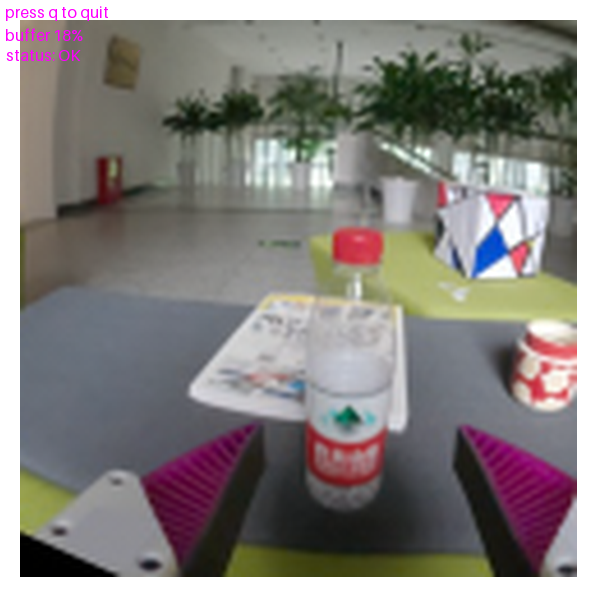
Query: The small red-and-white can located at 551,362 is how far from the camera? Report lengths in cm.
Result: 39.0 cm
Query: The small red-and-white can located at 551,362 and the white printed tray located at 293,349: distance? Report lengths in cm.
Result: 33.4 cm
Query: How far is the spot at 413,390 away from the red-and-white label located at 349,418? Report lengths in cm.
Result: 23.5 cm
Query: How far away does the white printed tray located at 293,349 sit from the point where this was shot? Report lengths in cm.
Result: 55.2 cm
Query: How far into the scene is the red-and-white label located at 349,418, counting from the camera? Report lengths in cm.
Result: 26.7 cm
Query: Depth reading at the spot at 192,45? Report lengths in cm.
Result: 630.6 cm
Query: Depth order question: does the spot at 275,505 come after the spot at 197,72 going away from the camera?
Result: no
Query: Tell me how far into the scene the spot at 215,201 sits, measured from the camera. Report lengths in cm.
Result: 493.3 cm
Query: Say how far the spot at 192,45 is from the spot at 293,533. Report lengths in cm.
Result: 803.9 cm
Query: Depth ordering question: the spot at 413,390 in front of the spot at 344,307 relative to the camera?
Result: no
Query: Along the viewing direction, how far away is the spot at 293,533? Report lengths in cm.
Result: 28.0 cm
